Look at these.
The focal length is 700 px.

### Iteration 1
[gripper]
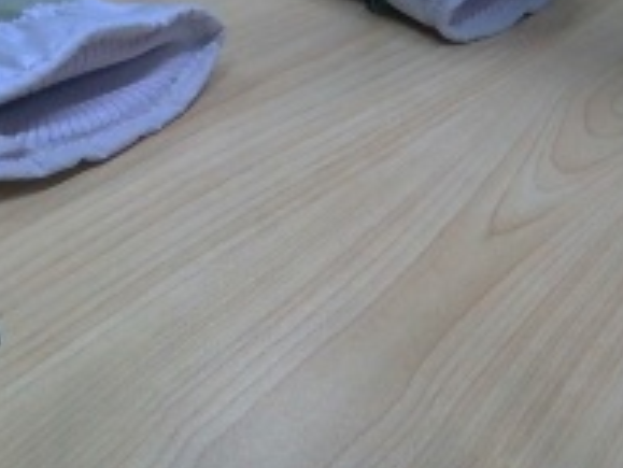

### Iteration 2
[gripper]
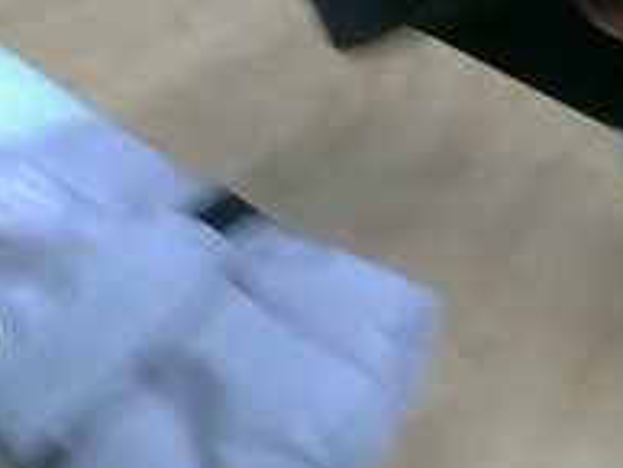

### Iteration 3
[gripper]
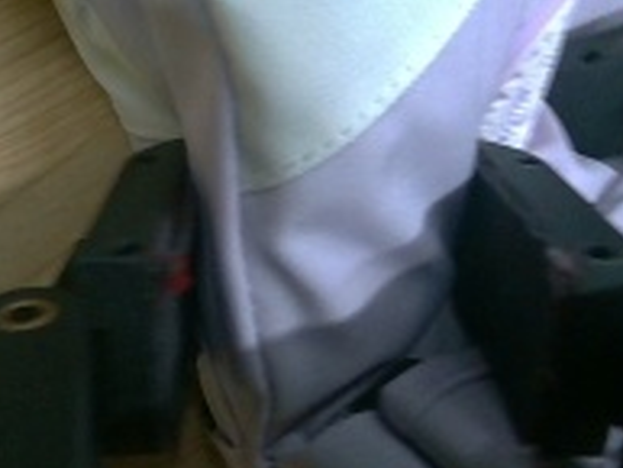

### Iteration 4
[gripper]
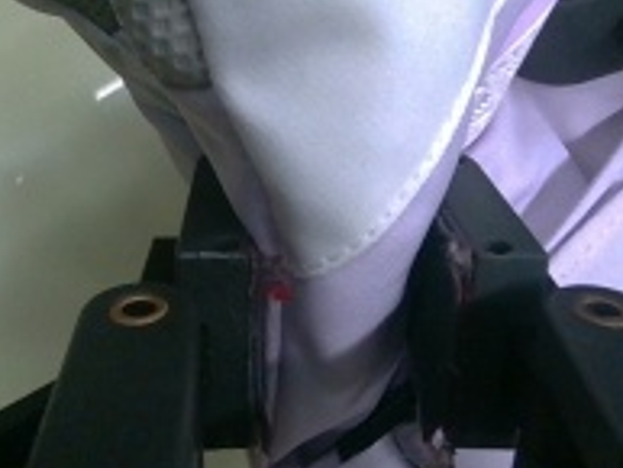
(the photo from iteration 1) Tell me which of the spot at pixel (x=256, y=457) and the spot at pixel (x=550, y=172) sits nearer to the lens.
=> spot at pixel (x=256, y=457)
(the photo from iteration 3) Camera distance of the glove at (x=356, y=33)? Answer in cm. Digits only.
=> 7.3
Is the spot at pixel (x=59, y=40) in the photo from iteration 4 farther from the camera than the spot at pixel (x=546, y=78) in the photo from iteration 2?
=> no
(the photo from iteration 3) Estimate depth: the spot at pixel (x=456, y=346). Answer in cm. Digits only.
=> 9.3
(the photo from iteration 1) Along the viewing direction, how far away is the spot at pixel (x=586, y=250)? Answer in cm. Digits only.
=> 20.7
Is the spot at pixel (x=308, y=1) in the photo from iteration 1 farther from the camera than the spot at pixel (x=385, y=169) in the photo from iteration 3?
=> yes
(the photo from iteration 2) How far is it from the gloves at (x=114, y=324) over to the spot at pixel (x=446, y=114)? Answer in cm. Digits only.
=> 25.6
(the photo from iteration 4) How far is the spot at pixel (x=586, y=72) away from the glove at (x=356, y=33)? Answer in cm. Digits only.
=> 7.5
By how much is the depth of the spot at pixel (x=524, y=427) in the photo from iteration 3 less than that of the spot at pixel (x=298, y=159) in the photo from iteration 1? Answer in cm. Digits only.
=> 15.8
